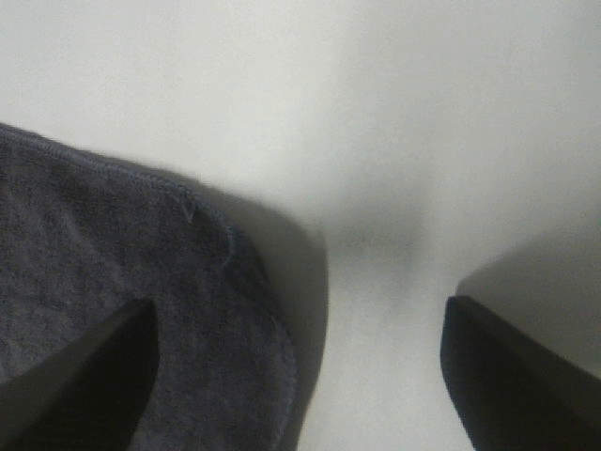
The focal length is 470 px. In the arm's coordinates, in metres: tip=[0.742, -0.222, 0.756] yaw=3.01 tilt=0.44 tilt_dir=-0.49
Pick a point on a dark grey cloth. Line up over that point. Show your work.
Dark grey cloth: pixel (99, 234)
Spot straight below the gripper: (331, 297)
Gap right in the picture ≈ -0.094 m
Gap up in the picture ≈ 0.009 m
Picture right, in the arm's axes = (cos(yaw), sin(yaw)) = (cos(3.01), sin(3.01)) = (-0.991, 0.131)
Picture up, in the arm's axes = (-sin(yaw), cos(yaw)) = (-0.131, -0.991)
Move = gap right × picture right + gap up × picture up = -0.094 × (-0.991, 0.131) + 0.009 × (-0.131, -0.991) = (0.092, -0.021) m
Target = tip + move = (0.742, -0.222) + (0.092, -0.021) = (0.834, -0.243) m
Length of the move = √(0.092² + (-0.021)²) = 0.094 m
Lined up before moving (within 0.02 m)? 0.094 ≥ 0.02, so no
